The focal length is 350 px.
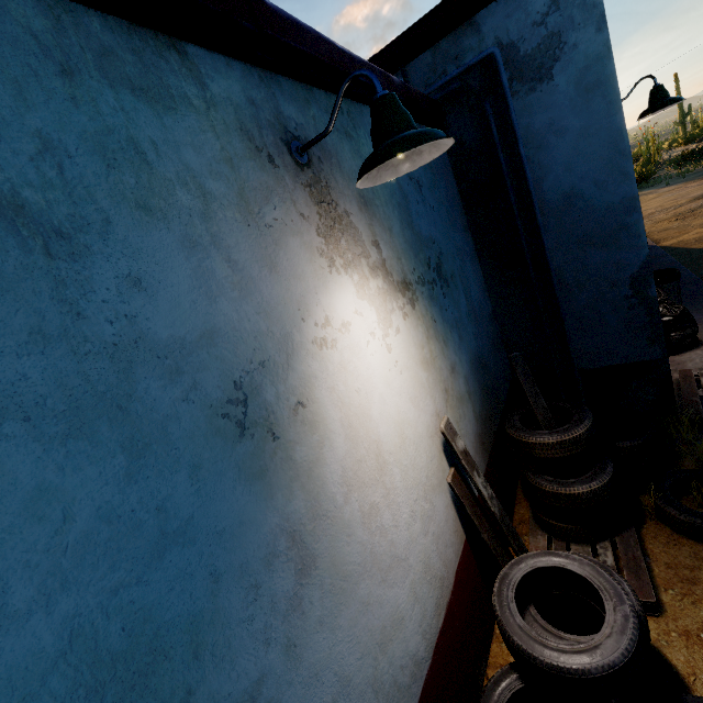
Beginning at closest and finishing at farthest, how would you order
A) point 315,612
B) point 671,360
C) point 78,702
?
point 78,702, point 315,612, point 671,360

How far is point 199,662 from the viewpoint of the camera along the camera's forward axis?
1.01 metres

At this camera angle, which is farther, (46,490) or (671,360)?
(671,360)

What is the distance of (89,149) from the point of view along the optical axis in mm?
1017

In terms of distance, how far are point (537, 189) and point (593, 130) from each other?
0.66m

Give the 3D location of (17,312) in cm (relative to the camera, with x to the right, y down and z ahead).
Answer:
(-79, -9, 83)

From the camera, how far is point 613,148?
343 cm

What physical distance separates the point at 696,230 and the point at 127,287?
51.6 ft

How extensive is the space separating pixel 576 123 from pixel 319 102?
2.92 meters

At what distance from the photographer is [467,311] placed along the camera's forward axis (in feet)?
12.0

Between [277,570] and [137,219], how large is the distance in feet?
4.19

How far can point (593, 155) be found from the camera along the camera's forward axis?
352 cm

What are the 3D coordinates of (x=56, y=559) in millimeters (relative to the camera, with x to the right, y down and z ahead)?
(-676, 477, 806)

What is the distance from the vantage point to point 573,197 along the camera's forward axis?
12.2 ft

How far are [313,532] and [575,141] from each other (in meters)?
4.29

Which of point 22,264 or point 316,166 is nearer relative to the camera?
point 22,264

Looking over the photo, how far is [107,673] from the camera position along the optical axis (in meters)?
0.84

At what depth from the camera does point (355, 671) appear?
149 cm

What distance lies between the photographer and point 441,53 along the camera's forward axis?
3.79m

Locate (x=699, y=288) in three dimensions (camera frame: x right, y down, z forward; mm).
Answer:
(6997, -1271, 7074)

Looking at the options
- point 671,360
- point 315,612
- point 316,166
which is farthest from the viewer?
point 671,360

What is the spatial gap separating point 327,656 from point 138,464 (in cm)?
110
